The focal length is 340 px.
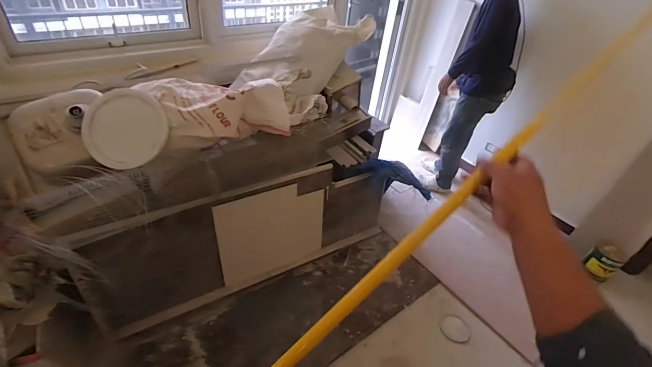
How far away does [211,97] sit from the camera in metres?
1.303

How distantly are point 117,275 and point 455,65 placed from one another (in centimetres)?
198.0

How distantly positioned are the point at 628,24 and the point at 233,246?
7.694ft

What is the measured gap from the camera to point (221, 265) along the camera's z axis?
156.8 cm

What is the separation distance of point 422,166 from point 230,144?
5.337ft

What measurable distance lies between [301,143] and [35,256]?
1.177 m

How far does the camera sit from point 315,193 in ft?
5.380

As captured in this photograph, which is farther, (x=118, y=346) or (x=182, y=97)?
(x=118, y=346)

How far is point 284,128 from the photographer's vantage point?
4.525ft

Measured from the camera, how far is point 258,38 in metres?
1.976

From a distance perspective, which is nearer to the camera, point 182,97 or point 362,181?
point 182,97

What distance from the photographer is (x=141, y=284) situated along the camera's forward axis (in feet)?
4.570

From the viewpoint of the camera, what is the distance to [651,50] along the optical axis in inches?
69.03

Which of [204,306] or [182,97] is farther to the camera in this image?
[204,306]

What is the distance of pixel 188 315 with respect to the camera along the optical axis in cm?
157.7

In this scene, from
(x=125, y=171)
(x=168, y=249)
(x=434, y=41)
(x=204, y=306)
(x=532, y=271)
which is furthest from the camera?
(x=434, y=41)

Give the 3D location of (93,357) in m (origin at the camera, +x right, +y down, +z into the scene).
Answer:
(-0.967, 0.725, 1.408)

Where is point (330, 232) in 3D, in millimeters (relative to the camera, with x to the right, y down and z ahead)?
(24, 267, 1835)

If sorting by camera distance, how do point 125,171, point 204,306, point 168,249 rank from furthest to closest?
point 204,306 > point 168,249 > point 125,171

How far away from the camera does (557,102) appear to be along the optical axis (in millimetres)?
2138

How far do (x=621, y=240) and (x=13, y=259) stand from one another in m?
2.944

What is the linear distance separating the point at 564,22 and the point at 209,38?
6.709 ft

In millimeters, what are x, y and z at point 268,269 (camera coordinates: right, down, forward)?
(-290, 436, 1723)
